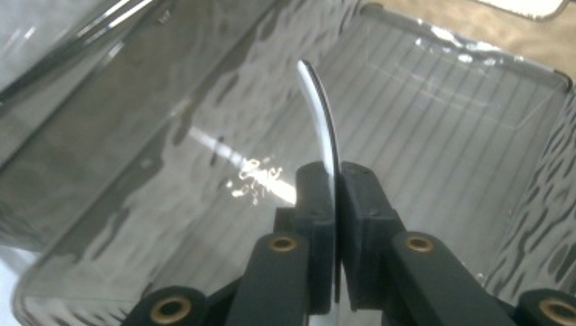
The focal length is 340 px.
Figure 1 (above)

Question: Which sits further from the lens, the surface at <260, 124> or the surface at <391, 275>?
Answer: surface at <260, 124>

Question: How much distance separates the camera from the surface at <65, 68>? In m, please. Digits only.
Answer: 0.263

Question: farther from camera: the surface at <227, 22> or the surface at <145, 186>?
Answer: surface at <227, 22>

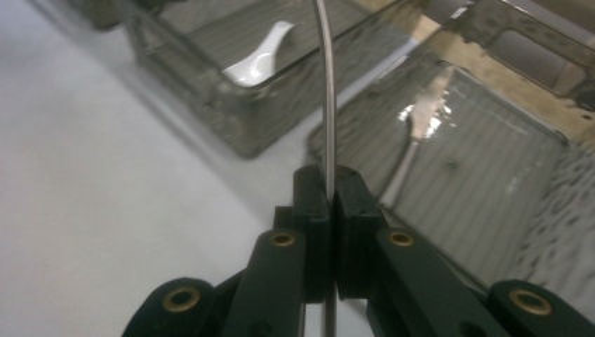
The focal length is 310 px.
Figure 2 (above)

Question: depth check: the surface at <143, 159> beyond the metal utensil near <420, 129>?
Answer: nope

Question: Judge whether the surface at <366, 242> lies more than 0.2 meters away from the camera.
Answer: nope

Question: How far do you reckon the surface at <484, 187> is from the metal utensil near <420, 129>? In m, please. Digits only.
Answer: 0.072

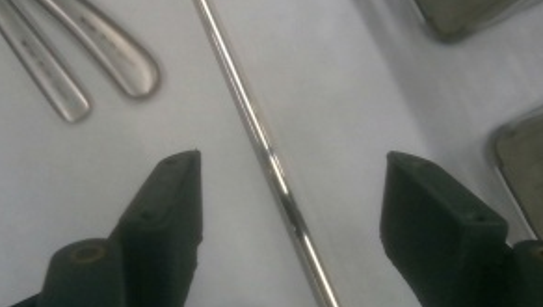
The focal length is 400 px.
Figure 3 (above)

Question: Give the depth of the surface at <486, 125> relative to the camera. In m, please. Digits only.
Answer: 0.174

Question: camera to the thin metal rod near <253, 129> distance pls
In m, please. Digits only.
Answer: 0.164

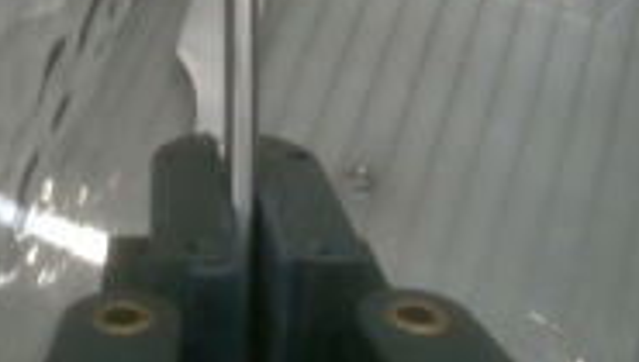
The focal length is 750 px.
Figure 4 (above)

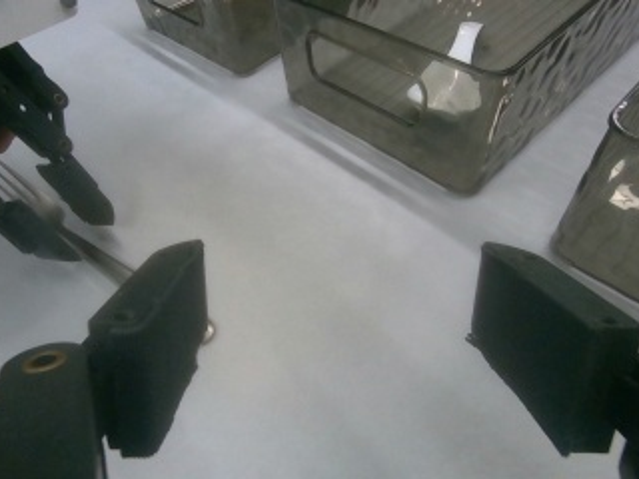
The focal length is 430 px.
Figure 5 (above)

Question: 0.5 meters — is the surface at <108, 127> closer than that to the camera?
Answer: yep

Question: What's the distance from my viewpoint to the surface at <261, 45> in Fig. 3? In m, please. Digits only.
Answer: 0.168

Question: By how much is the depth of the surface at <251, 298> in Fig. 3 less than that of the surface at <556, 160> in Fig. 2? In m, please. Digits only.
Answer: 0.126

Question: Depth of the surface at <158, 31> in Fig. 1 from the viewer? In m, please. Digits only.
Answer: 0.171

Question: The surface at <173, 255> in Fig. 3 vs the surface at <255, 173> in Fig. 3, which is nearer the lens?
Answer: surface at <173, 255> in Fig. 3

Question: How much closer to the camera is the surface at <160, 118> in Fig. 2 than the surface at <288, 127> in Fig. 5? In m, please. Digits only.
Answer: 0.048

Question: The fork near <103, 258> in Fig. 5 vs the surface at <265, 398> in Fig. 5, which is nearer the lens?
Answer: surface at <265, 398> in Fig. 5

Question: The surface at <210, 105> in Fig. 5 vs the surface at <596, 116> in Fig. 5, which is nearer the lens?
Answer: surface at <596, 116> in Fig. 5

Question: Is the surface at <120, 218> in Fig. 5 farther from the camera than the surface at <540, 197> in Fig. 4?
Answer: yep

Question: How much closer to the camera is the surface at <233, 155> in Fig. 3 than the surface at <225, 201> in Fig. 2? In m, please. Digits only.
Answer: 0.052

